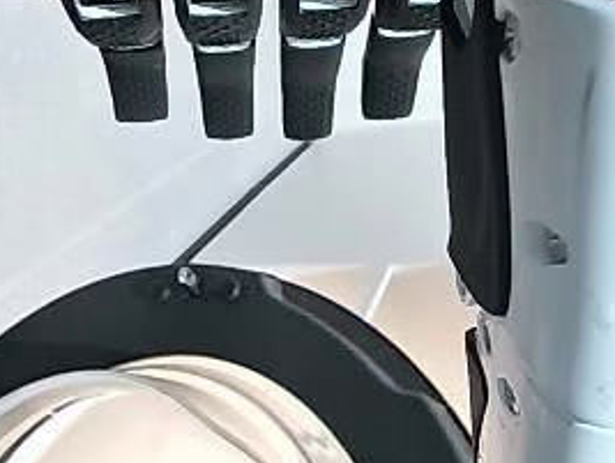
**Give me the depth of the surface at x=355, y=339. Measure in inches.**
16.6 in

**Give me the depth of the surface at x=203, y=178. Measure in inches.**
44.3 in

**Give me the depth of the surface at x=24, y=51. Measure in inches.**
31.4 in

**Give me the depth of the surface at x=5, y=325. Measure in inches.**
30.8 in

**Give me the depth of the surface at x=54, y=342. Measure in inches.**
18.6 in

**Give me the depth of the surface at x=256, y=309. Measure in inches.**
17.5 in

